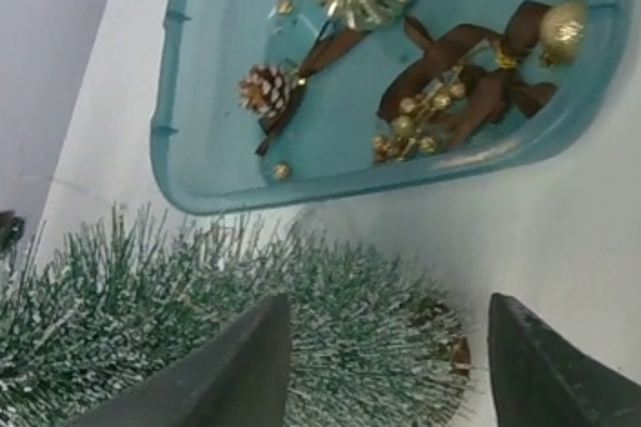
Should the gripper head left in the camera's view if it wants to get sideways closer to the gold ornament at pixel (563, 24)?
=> no
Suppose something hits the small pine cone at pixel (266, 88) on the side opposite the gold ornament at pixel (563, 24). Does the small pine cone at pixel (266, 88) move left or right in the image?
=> right
